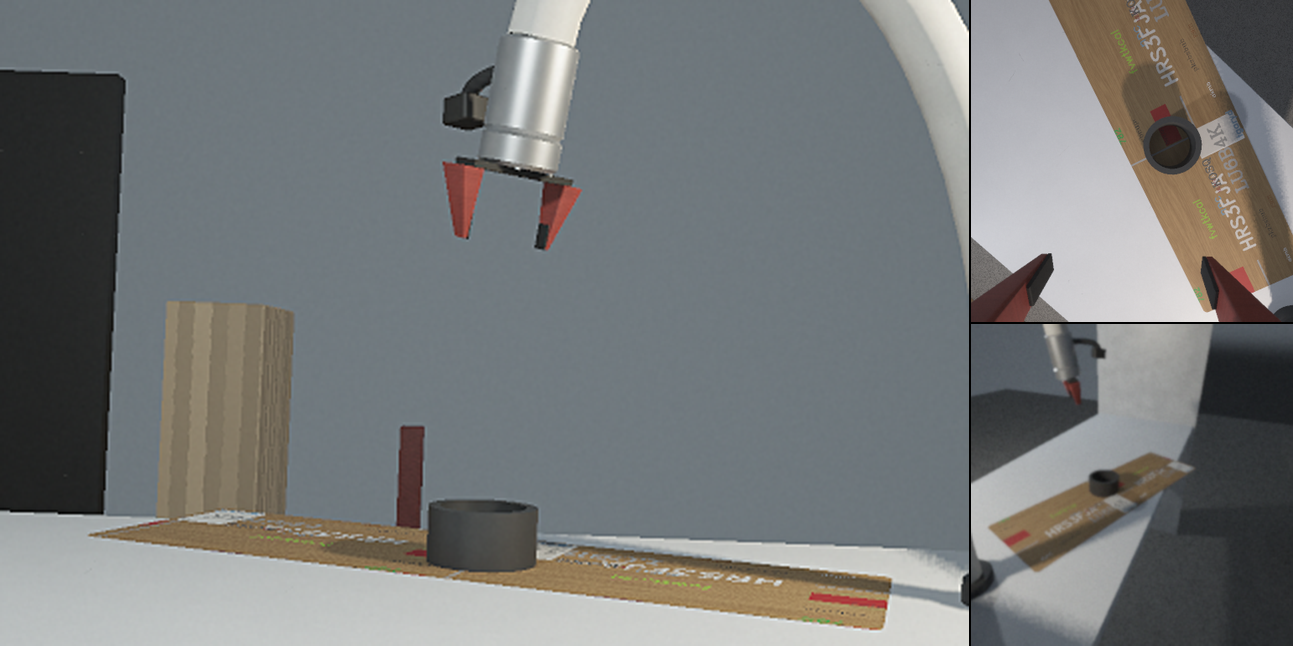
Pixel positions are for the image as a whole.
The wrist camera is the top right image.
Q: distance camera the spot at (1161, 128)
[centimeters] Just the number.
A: 36.4
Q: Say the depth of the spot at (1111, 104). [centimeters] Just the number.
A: 36.9
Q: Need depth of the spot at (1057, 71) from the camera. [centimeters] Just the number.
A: 37.5
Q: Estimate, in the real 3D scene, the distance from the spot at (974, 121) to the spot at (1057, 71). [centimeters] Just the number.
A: 18.7
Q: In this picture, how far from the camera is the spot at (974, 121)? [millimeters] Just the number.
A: 396
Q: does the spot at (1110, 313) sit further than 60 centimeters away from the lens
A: No.
